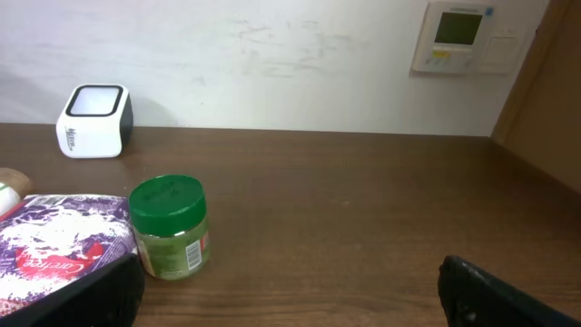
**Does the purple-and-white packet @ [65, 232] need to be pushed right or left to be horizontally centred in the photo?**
right

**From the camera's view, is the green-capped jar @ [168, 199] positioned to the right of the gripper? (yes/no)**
no

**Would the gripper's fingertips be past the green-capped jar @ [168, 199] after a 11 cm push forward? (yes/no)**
no

